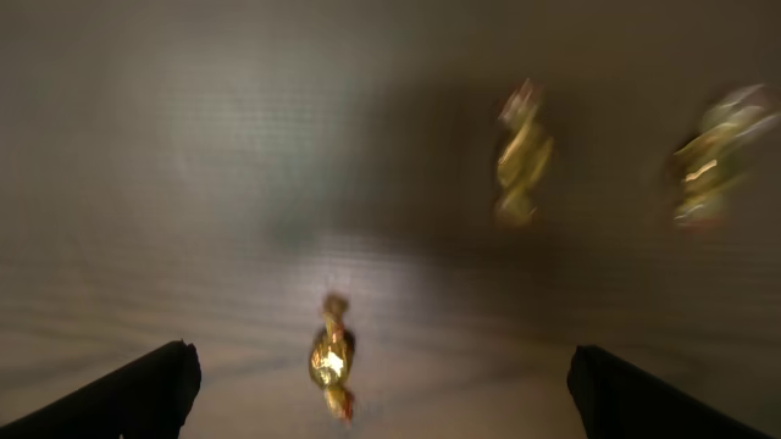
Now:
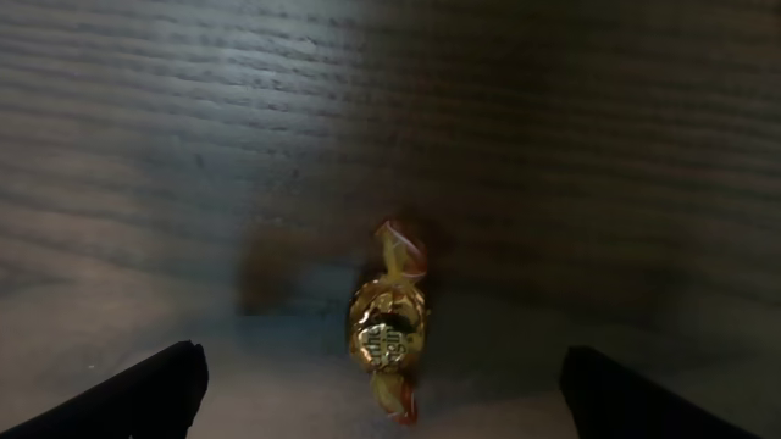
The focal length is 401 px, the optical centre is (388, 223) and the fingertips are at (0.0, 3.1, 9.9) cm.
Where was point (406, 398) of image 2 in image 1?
[346, 404]
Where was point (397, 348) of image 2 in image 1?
[334, 375]
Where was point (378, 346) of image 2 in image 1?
[325, 375]
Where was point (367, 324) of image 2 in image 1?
[319, 363]
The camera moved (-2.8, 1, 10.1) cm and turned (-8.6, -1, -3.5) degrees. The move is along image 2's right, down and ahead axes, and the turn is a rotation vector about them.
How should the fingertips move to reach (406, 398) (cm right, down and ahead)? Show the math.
Match in image 1: (346, 404)
Lens distortion: small
Without the rotation = (346, 404) rotated by (8.6, 1, 3.5) degrees = (347, 333)
Shift in y = 333 - 398 = -65 px
Pixels from centre = 333 - 223 = 110 px
Depth = (focal length * move down - pixels from centre * move ahead) / shift = (401 * 1 - 110 * 10.1) / (-65) = (401 - 1111) / (-65) = -710 / (-65) = 10.9 cm
Right of the camera = (x - centre x) * depth / focal length = (406 - 388) * 10.9 / 401 = 0.5 cm
Down from the camera = (y - centre y) * depth / focal length = (398 - 223) * 10.9 / 401 = 4.8 cm
Offset = (right, down, depth) - fingertips = (0.5, 4.8, 10.9) - (0.0, 3.1, 9.9) = (0.5, 1.7, 1.0) cm
Is that point where the fingertips would close? no
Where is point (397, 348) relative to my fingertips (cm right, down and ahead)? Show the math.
Match in image 1: (334, 375)
Lens distortion: small
Without the rotation = (334, 375) rotated by (8.6, 1, 3.5) degrees = (336, 306)
Shift in x = 336 - 397 = -61 px
Pixels from centre = 336 - 388 = -52 px
Depth = (focal length * move right - pixels from centre * move ahead) / shift = (401 * (-2.8) - (-52) * 10.1) / (-61) = (-1122.8 - (-525.2)) / (-61) = -597.6 / (-61) = 9.8 cm
Right of the camera = (x - centre x) * depth / focal length = (397 - 388) * 9.8 / 401 = 0.2 cm
Down from the camera = (y - centre y) * depth / focal length = (348 - 223) * 9.8 / 401 = 3.1 cm
Offset = (right, down, depth) - fingertips = (0.2, 3.1, 9.8) - (0.0, 3.1, 9.9) = (0.2, 0.0, -0.1) cm
Is that point where the fingertips would close? yes
